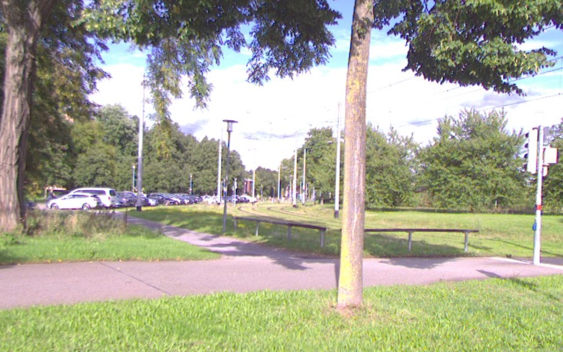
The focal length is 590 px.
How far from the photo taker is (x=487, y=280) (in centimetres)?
1059

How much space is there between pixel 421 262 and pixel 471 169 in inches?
1608

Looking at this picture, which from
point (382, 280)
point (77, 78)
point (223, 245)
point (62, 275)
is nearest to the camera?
point (62, 275)

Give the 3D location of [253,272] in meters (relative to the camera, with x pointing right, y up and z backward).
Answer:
(-0.51, -1.72, -10.89)

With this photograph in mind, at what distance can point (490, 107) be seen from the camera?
54.1 meters

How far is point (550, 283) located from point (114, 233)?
33.1 ft

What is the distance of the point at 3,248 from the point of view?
11.0 meters

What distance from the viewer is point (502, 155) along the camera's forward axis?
2064 inches

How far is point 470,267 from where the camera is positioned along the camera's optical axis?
1316cm

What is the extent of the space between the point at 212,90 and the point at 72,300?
21.1ft

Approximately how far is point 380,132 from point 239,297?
163 feet

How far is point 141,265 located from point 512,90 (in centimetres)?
700

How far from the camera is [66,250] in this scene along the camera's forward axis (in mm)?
11554

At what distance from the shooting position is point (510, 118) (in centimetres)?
5378

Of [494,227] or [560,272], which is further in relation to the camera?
[494,227]

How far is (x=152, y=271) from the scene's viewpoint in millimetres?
10228

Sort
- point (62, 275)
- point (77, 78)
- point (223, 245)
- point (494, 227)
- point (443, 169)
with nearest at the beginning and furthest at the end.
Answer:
1. point (62, 275)
2. point (223, 245)
3. point (77, 78)
4. point (494, 227)
5. point (443, 169)

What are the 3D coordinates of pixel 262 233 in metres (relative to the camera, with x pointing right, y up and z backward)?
(-0.66, -1.97, -20.93)

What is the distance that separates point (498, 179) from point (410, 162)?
854 centimetres

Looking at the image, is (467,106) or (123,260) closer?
(123,260)

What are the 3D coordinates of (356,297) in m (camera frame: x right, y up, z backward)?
(1.08, -1.66, -8.31)

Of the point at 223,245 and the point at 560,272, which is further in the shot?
the point at 223,245

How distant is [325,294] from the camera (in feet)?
27.9
